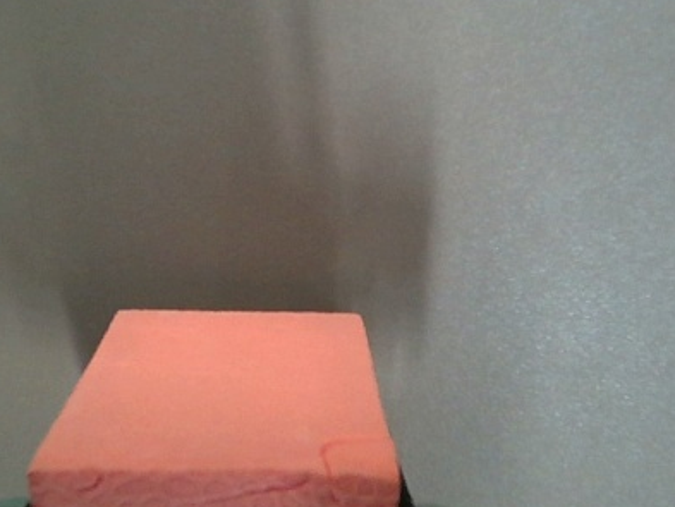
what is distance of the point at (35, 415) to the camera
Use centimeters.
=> 19.3
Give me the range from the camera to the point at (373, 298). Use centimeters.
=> 17.5
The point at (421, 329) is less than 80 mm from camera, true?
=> no
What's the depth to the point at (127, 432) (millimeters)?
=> 113
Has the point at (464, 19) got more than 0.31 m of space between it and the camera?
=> no
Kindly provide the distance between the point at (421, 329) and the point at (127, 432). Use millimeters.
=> 86
